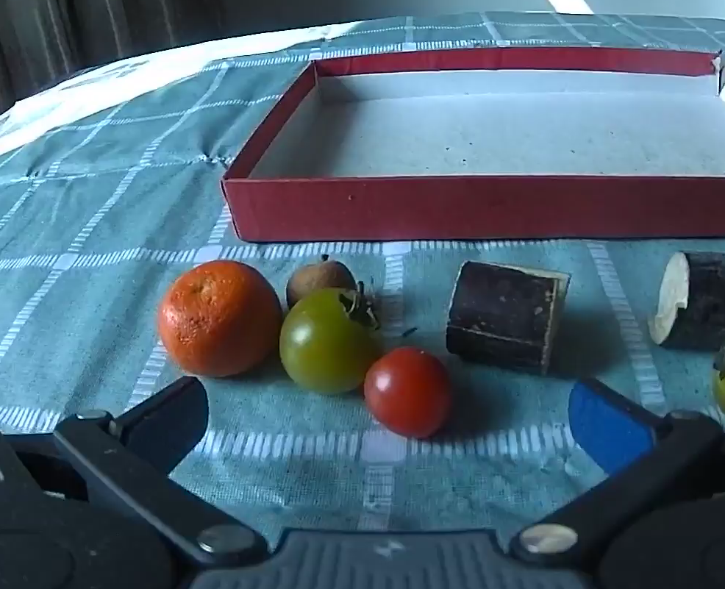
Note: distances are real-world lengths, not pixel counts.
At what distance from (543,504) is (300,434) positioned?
0.077 m

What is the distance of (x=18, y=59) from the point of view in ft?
2.439

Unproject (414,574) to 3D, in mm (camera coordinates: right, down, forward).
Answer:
(6, 33, 58)

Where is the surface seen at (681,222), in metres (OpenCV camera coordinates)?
(0.140, -0.029, 0.210)

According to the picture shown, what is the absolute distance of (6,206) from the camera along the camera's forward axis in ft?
1.083

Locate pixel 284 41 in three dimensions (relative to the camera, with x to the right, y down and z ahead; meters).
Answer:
(-0.090, -0.281, 0.564)

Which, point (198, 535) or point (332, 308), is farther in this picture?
point (332, 308)

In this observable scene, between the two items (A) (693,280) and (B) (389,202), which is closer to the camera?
(A) (693,280)

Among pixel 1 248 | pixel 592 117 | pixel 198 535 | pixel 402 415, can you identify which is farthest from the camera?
pixel 592 117

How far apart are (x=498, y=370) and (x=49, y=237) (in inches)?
10.35

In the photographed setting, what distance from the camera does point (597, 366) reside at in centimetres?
17.4

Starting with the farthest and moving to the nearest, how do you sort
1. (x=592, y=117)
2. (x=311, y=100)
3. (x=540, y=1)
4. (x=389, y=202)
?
(x=540, y=1), (x=311, y=100), (x=592, y=117), (x=389, y=202)

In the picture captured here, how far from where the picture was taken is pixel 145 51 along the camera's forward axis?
1.097m

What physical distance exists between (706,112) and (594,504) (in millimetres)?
355

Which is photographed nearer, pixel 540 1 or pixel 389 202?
pixel 389 202

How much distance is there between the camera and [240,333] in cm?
17.9

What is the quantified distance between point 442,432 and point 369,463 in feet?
0.080

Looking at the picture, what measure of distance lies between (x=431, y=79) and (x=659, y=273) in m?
0.227

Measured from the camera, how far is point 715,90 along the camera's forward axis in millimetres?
326

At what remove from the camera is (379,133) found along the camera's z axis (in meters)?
0.332

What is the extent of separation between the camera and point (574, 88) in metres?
0.348

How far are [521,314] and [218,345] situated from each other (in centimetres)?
9.7

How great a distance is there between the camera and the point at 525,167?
279mm
